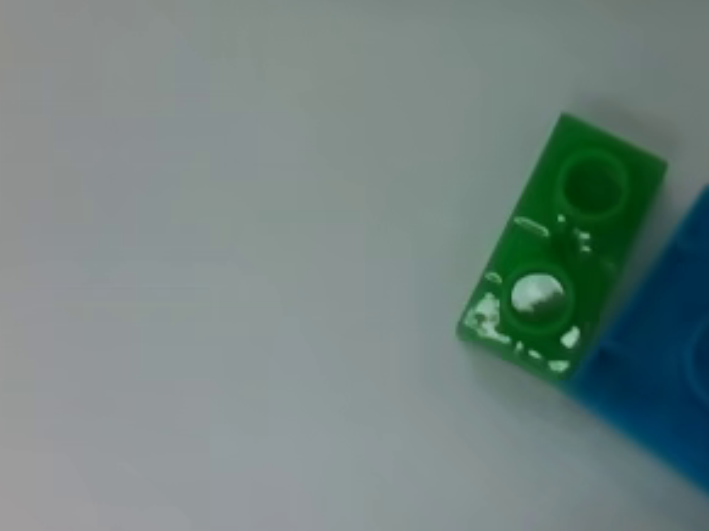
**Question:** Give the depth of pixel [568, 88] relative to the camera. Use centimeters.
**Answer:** Looks like 19.6 cm.

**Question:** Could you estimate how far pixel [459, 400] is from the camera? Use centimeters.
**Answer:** 19.4 cm from the camera.

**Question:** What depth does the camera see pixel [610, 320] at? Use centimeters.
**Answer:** Its depth is about 18.9 cm.

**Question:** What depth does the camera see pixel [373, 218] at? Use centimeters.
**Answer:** About 19.7 cm from the camera.

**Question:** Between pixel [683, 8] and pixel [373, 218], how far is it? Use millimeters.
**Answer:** About 51 mm apart.

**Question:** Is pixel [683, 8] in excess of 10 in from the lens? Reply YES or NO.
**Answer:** NO.

